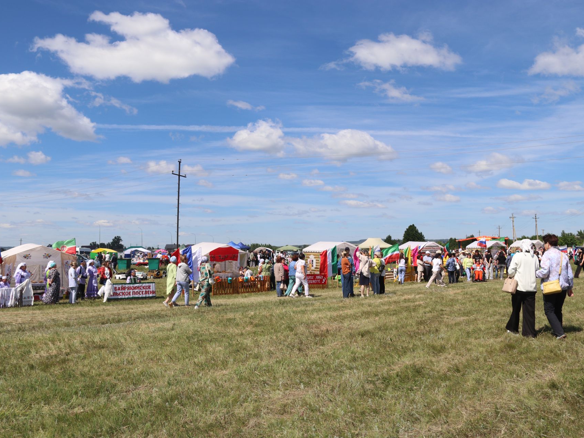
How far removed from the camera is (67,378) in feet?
22.2

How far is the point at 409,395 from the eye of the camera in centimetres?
570

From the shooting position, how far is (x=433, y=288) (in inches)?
754

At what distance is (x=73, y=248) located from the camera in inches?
982

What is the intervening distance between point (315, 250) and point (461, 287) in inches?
442

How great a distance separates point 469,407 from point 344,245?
82.2 ft

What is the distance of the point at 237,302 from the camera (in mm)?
17633

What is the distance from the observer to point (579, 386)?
18.2 feet

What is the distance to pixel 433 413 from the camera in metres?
5.10

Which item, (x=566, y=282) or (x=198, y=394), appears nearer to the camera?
(x=198, y=394)

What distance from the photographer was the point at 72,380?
6644mm

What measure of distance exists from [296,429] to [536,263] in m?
5.28

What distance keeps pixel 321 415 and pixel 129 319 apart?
8.96 m

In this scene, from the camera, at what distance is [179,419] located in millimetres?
5276

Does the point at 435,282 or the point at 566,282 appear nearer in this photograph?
the point at 566,282

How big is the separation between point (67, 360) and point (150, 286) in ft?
42.0

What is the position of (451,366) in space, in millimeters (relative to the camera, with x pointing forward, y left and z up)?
(6672, -2082, -1935)

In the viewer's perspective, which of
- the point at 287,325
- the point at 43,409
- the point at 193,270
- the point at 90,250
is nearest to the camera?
the point at 43,409

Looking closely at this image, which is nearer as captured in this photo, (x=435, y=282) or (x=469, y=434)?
(x=469, y=434)

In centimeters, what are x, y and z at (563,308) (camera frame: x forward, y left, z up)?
(1163, -616, -203)

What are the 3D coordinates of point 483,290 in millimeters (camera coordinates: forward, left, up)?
(16799, -6293, -2353)

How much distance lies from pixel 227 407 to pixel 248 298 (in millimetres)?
14378

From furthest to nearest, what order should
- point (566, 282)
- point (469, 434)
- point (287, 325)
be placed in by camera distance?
1. point (287, 325)
2. point (566, 282)
3. point (469, 434)
